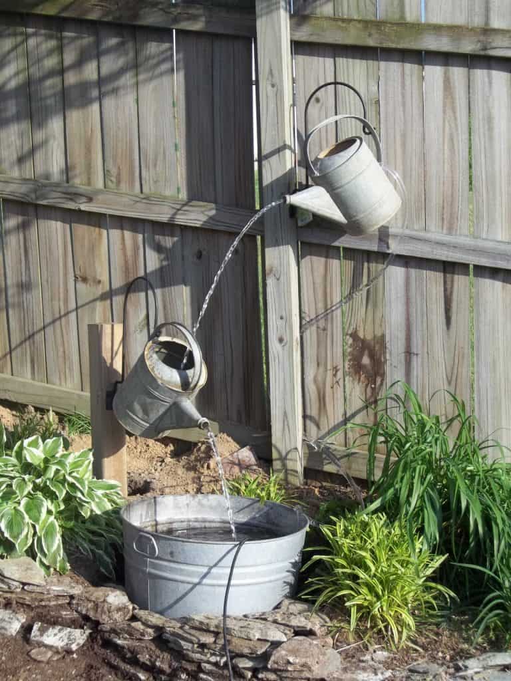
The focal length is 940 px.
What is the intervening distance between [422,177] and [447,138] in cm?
19

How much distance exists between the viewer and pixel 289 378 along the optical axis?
4.27 meters

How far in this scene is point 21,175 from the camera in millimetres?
5051

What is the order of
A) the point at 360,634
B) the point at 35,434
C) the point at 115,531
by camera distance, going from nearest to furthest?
the point at 360,634 < the point at 115,531 < the point at 35,434

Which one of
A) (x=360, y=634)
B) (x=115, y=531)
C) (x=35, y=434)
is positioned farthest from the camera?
(x=35, y=434)

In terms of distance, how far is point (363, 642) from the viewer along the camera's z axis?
316 centimetres

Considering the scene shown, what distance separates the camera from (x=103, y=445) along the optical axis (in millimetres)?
4039

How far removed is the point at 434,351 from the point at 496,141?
35.4 inches

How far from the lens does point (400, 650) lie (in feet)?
10.3

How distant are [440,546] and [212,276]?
173 centimetres

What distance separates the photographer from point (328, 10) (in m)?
3.99

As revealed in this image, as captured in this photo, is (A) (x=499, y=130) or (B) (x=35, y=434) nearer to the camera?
(A) (x=499, y=130)

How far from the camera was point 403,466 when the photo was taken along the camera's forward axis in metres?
3.51

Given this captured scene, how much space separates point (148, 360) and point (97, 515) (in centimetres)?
72

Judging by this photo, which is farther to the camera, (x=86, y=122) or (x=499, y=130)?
(x=86, y=122)

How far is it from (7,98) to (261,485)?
8.28ft

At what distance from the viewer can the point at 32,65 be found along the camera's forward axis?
16.1 ft

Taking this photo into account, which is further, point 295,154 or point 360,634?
point 295,154

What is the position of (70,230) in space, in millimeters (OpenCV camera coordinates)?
(-968, -577, 4930)

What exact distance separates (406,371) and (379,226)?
0.64 m

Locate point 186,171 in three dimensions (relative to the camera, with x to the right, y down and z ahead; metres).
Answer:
(-0.33, -0.81, 4.51)

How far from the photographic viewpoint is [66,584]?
3.46 meters

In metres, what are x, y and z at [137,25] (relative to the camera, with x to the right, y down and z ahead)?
(-0.57, -1.51, 4.50)
